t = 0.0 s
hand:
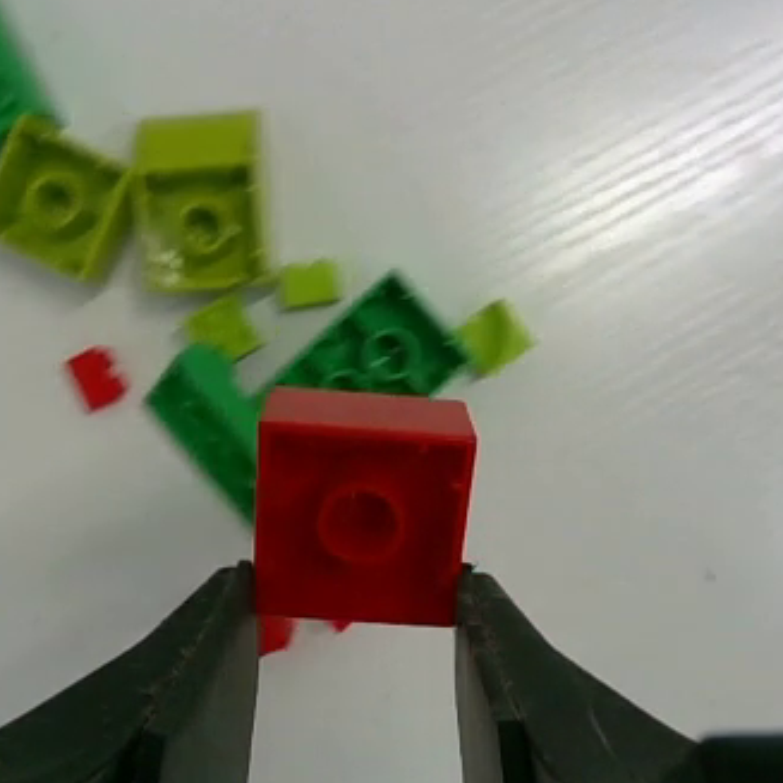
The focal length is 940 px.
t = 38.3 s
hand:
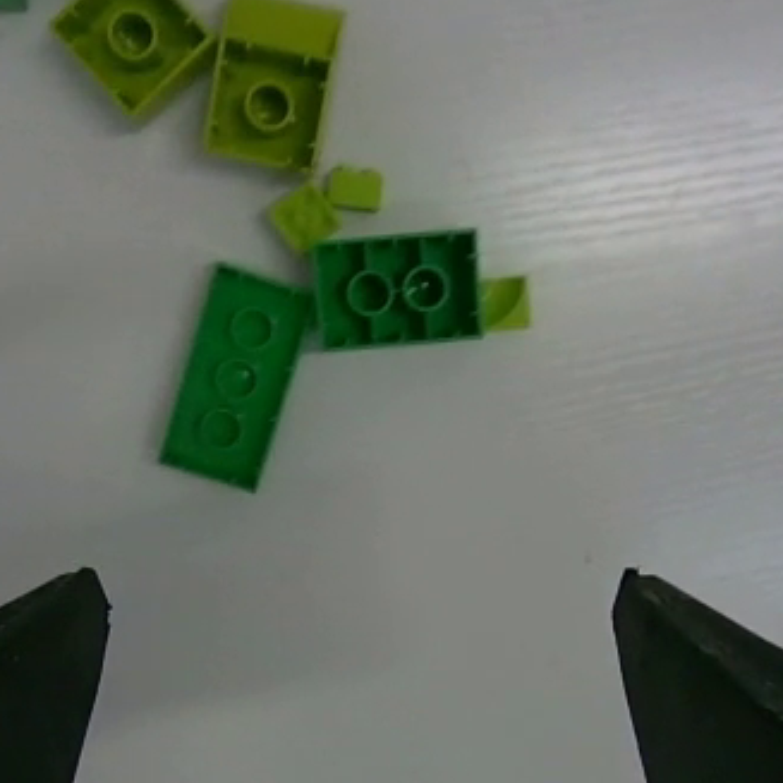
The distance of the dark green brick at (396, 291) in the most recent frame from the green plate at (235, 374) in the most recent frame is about 5.5 centimeters.
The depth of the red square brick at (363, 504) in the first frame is 13.9 centimeters.
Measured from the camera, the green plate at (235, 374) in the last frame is 28.4 centimeters away.
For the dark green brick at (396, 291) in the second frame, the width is 3.1 centimeters.
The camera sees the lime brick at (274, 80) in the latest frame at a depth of 25.6 centimeters.
